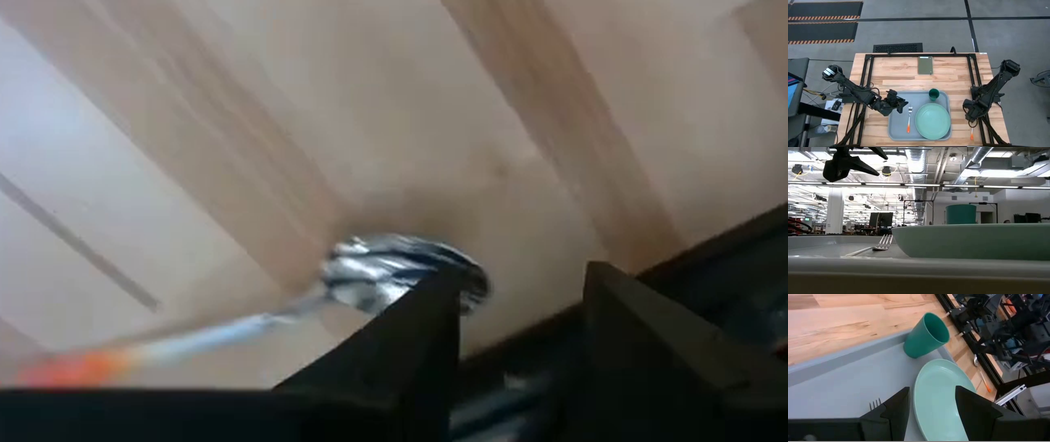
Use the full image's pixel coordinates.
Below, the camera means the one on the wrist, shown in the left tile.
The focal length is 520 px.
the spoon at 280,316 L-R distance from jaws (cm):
left by 8.3
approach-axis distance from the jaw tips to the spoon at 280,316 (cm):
6.9
